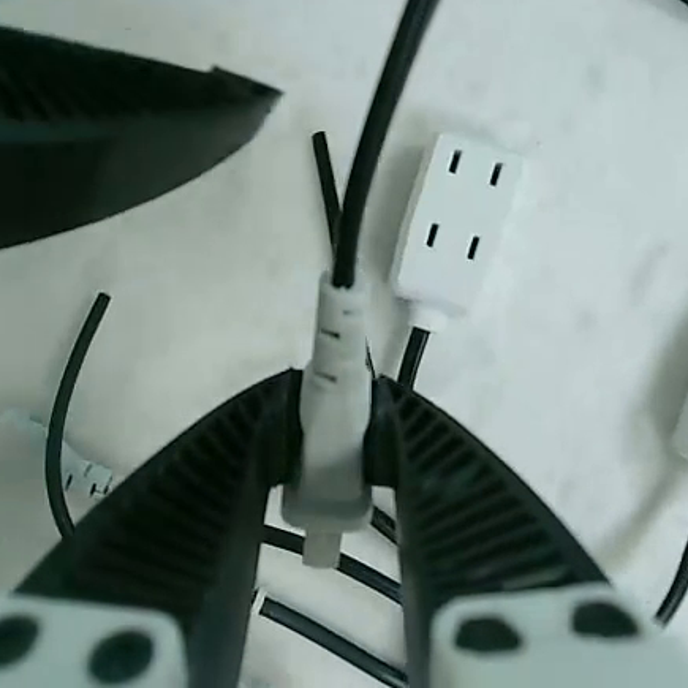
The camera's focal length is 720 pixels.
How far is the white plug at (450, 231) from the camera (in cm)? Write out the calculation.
True size ≈ 5.6 cm
Endpoints: (417, 324), (482, 143)
Apparent size = √((482 - 417)² + (324 - 143)²) = 192 px
Distance = focal length × true size / apparent size = 720 × 5.6 / 192 = 21.0 cm
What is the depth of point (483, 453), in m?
0.109
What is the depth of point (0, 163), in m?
0.093
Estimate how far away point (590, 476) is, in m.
0.219
